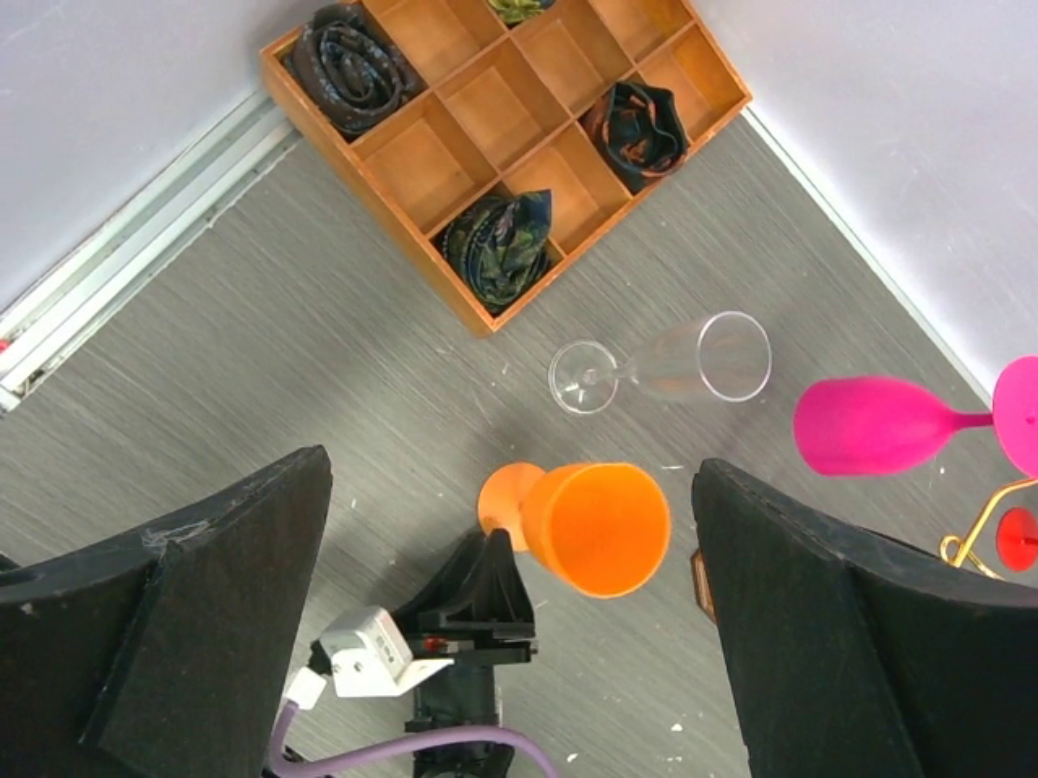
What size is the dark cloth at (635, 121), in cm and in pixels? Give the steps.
Physical span ≈ 8.3 cm
Opposite edges: (613, 87), (669, 174)
Apparent span = √((669 - 613)² + (174 - 87)²) = 103 px
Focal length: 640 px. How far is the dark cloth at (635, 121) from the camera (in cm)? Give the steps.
Distance from the camera = focal length × physical span / apparent span = 640 × 8.3 / 103 = 51.6 cm
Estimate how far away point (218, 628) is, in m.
0.10
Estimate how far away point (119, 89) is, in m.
0.38
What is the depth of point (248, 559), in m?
0.10
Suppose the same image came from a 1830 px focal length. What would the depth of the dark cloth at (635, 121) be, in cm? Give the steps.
Distance from the camera = focal length × physical span / apparent span = 1830 × 8.3 / 103 = 147.5 cm
